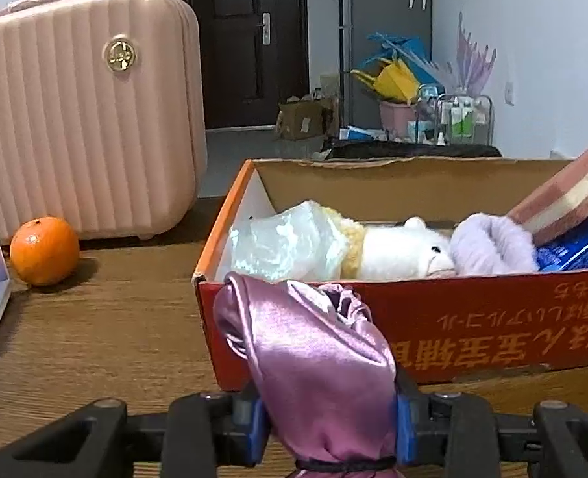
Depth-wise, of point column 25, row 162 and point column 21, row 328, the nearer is point column 21, row 328.
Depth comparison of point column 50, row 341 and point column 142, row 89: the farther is point column 142, row 89.
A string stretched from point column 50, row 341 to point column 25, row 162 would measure 18.9 cm.
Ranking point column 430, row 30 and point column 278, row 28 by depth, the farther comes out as point column 278, row 28.
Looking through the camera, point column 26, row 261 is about 35.5 cm away.
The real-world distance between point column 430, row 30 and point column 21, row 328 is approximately 292.1 cm.
